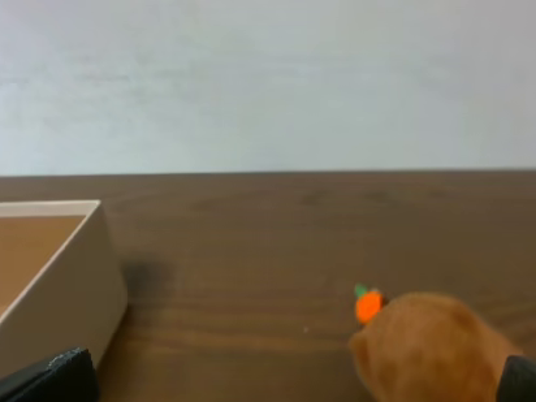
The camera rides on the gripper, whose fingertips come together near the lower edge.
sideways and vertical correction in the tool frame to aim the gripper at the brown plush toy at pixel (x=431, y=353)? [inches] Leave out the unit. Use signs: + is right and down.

(2.8, 2.8)

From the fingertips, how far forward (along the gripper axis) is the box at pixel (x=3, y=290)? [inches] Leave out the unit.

9.1

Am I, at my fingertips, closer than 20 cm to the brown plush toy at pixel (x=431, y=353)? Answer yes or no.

yes

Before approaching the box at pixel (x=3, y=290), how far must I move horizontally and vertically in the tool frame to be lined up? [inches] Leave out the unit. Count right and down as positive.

(-9.7, 4.8)

